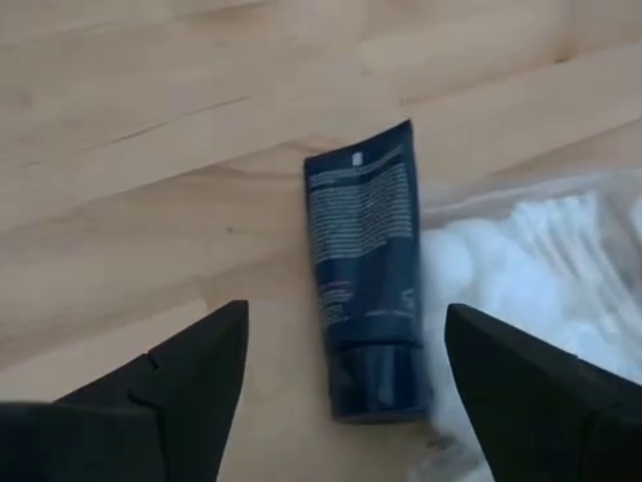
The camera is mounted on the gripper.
Can you see whether the white packets at (x=559, y=280) or the table at (x=66, y=159) is farther from the camera?
(1) the table (2) the white packets
1
Distance of the dark blue tube at (x=361, y=273) from the lens?
(1) 18.2 inches (2) 2.6 inches (3) 9.5 inches (4) 5.0 inches
4
Looking at this photo, what's the depth of the spot at pixel (x=209, y=93)?
(1) 7.2 inches (2) 5.0 inches
1
How much more remote from the camera is the spot at pixel (x=340, y=279) than the spot at pixel (x=605, y=386)?
(1) 1.2 inches (2) 2.5 inches (3) 5.5 inches (4) 11.8 inches
2
Let me check the distance from the table at (x=66, y=159) to the white packets at (x=559, y=280).
(1) 3.3 inches (2) 10.0 inches (3) 6.9 inches (4) 4.8 inches
3
How much distance separates the camera from the spot at pixel (x=491, y=417)?
(1) 3.3 inches (2) 1.8 inches
1
